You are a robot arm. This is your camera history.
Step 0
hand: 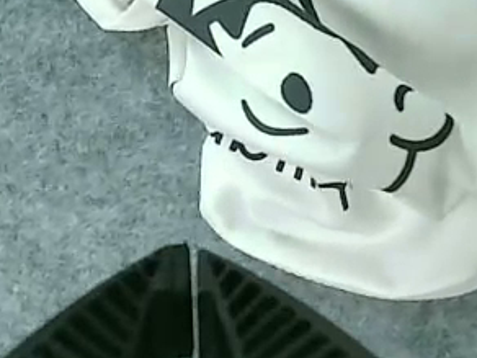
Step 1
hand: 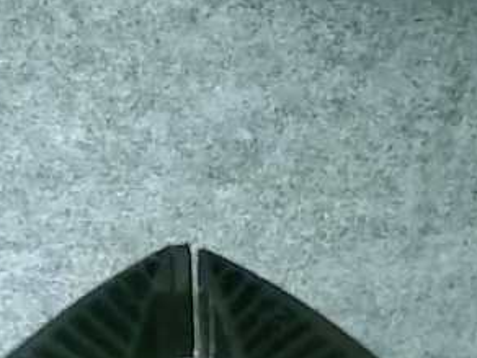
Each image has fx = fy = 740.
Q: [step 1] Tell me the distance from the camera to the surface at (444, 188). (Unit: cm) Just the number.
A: 22.0
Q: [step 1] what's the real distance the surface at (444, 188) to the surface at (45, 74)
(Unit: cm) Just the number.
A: 12.2
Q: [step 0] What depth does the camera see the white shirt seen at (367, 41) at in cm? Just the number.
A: 19.7
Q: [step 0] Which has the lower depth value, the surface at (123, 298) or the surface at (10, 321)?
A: surface at (123, 298)
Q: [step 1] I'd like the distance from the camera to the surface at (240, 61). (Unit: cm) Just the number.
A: 20.9
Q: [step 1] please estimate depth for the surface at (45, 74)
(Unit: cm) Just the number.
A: 21.3
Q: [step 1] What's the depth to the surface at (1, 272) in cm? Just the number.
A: 23.5
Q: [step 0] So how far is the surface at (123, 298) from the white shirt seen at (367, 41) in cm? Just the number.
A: 11.0
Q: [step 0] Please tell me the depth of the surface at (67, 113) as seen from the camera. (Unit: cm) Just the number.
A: 26.7
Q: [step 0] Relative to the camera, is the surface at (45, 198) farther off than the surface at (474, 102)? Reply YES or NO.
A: YES.
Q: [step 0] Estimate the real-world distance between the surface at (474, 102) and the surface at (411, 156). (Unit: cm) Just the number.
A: 3.5
